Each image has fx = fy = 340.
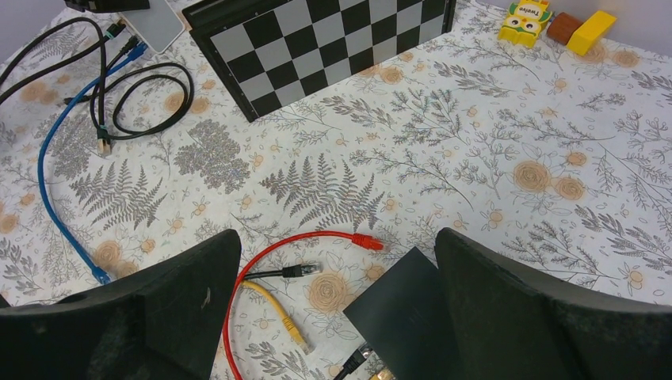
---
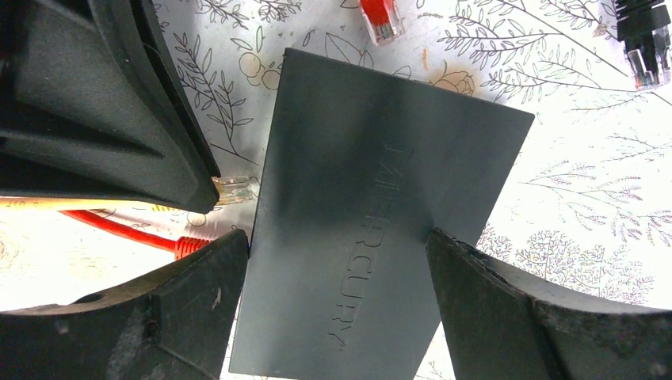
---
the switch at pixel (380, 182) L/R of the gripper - Right.
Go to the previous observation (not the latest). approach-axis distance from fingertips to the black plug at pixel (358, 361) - 0.005 m.
